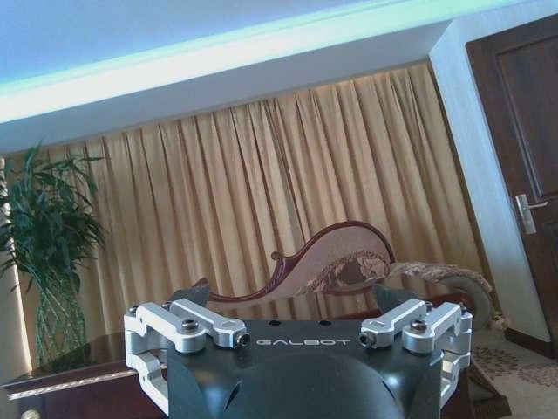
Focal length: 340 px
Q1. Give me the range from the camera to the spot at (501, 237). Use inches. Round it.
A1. It's roughly 89 inches from the lens.

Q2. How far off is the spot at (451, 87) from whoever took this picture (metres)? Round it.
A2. I'd estimate 2.48 metres.

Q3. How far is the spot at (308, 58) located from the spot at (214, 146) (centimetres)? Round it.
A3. That's roughly 116 centimetres.

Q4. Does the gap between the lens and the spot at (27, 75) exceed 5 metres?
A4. Nope.

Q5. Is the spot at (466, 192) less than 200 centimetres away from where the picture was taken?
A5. Nope.

